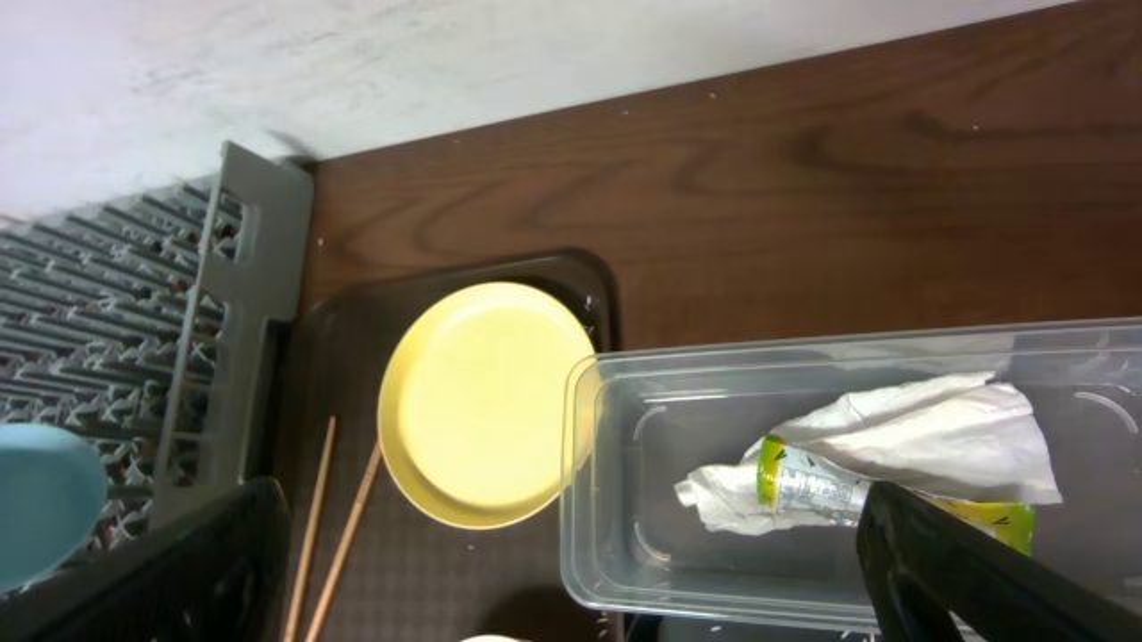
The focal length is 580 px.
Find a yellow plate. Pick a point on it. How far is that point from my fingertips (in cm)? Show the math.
Where the fingertips would meet: at (564, 531), depth ≈ 9.5 cm
Yellow plate: at (489, 353), depth ≈ 46.4 cm
Forward = object depth - fingertip depth = 46.4 - 9.5 = 36.9 cm
Right of the fingertips ≈ -6.1 cm
Down from the fingertips ≈ -0.6 cm
Total distance = √(forward² + right² + down²) = √(36.9² + (-6.1)² + (-0.6)²) = 37.4 cm
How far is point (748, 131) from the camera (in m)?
0.454
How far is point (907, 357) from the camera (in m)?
0.329
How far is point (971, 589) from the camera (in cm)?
6.9
